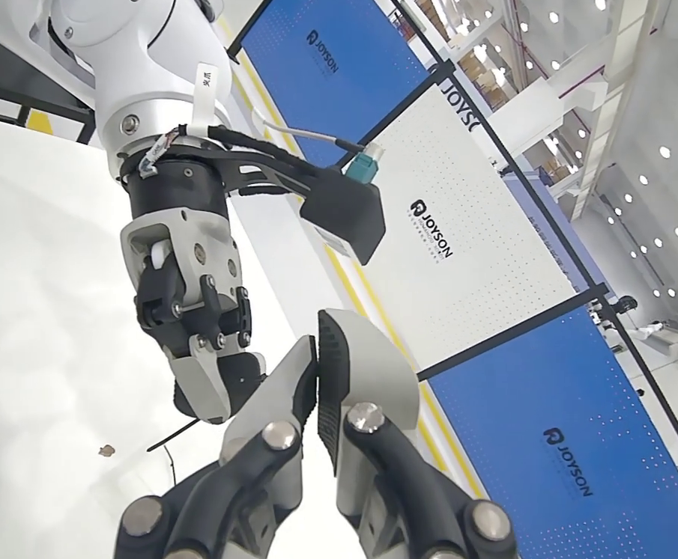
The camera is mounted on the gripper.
Estimate how far from the lens the spot at pixel 463,381 is. Roughly is fine.

1.7m.

What's the distance to the spot at pixel 387,27 from the camera position? Roughly is fine.

1.6m.

Measure the straight-line distance from the spot at pixel 386,431 to the spot at pixel 439,74. Roughly is fine.

1.8m.

Which one's further back, the spot at pixel 452,40 or the spot at pixel 386,431?

The spot at pixel 452,40.

Which is closest to the camera between the spot at pixel 439,74 and the spot at pixel 649,199?

The spot at pixel 439,74.

How far is the spot at pixel 463,381 from the spot at pixel 649,199? Roughly is fine.

4.6m.

Camera-to-spot at pixel 564,35 range? Roughly is fine.

4.0m.

